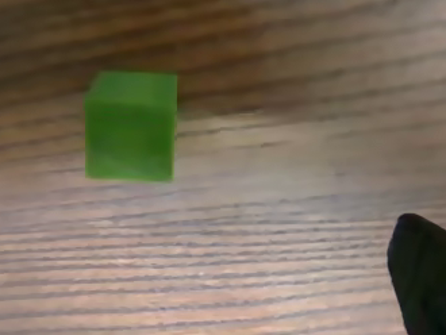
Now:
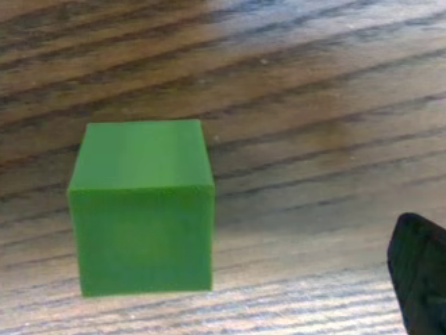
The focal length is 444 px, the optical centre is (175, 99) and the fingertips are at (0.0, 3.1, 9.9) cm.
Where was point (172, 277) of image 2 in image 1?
[146, 169]
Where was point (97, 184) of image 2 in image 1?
[102, 100]
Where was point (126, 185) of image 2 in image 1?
[121, 101]
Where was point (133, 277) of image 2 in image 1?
[120, 164]
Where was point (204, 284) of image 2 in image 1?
[167, 177]
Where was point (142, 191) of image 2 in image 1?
[131, 106]
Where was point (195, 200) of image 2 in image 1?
[163, 118]
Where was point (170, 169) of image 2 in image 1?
[150, 97]
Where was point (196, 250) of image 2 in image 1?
[162, 152]
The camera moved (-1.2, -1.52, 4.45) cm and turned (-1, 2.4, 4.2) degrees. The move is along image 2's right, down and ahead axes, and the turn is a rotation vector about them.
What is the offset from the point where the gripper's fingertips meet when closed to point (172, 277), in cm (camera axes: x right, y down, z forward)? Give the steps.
Same point in image 1: (146, 169)
Lens distortion: small
With the camera's turn undone = (146, 169) rotated by (1, -2.4, -4.2) degrees = (132, 164)
Parallax in y = 164 − 277 = -113 px
Pixels from centre = 164 − 99 = 65 px
Depth = (focal length × move down − pixels from centre × move ahead) ÷ parallax = (444 × (-1.52) − 65 × 4.45) ÷ (-113) = (-674.88 − 289.25) ÷ (-113) = -964.13 ÷ (-113) = 8.5 cm
Right of the camera = (x − centre x) × depth ÷ focal length = (172 − 175) × 8.5 ÷ 444 = -0.1 cm
Down from the camera = (y − centre y) × depth ÷ focal length = (277 − 99) × 8.5 ÷ 444 = 3.4 cm
Offset = (right, down, depth) − fingertips = (-0.1, 3.4, 8.5) − (0.0, 3.1, 9.9) = (-0.1, 0.3, -1.4) cm
Between the fingers? yes
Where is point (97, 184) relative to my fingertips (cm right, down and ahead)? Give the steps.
Same point in image 1: (102, 100)
Lens distortion: small
With the camera's turn undone = (102, 100) rotated by (1, -2.4, -4.2) degrees = (83, 98)
Parallax in y = 98 − 184 = -86 px
Pixels from centre = 98 − 99 = -1 px
Depth = (focal length × move down − pixels from centre × move ahead) ÷ parallax = (444 × (-1.52) − (-1) × 4.45) ÷ (-86) = (-674.88 − (-4.45)) ÷ (-86) = -670.43 ÷ (-86) = 7.8 cm
Right of the camera = (x − centre x) × depth ÷ focal length = (97 − 175) × 7.8 ÷ 444 = -1.4 cm
Down from the camera = (y − centre y) × depth ÷ focal length = (184 − 99) × 7.8 ÷ 444 = 1.5 cm
Offset = (right, down, depth) − fingertips = (-1.4, 1.5, 7.8) − (0.0, 3.1, 9.9) = (-1.4, -1.6, -2.1) cm
Between the fingers? no
